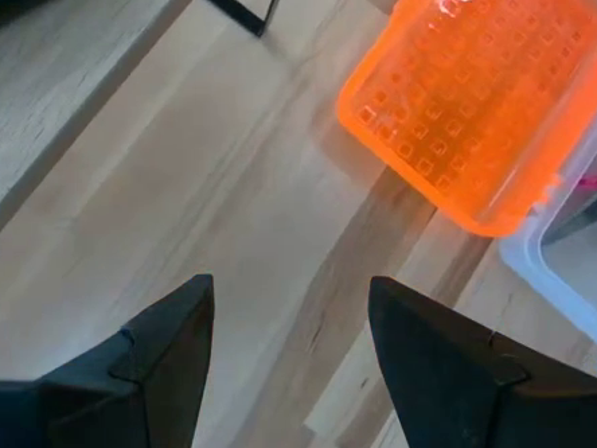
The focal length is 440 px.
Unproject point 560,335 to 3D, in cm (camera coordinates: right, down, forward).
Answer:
(17.6, 7.6, 31.0)

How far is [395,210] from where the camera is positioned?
0.949ft

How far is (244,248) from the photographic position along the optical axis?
0.263m

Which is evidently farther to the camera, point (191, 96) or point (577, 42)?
point (577, 42)

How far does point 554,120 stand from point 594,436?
12.45 inches

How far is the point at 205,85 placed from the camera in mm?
265

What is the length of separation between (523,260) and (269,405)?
0.577 feet

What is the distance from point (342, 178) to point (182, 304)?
0.209 m

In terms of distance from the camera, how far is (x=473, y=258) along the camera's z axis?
29.9cm

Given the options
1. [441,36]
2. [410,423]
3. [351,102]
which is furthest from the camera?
[441,36]

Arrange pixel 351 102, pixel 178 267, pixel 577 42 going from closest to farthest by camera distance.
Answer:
pixel 178 267 → pixel 351 102 → pixel 577 42

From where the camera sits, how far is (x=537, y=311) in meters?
0.307

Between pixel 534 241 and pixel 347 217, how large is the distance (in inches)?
4.25

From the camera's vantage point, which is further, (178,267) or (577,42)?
(577,42)

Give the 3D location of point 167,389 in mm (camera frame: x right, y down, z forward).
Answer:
(-20, 26, 66)

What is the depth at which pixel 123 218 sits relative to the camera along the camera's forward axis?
24.7cm

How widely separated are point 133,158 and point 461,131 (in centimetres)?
21.5

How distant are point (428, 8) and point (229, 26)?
0.138 m

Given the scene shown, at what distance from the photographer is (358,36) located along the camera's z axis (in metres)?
0.294

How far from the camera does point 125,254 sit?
24.6 centimetres

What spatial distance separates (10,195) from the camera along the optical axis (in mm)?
103

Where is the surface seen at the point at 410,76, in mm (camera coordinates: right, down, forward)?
(74, -98, 296)
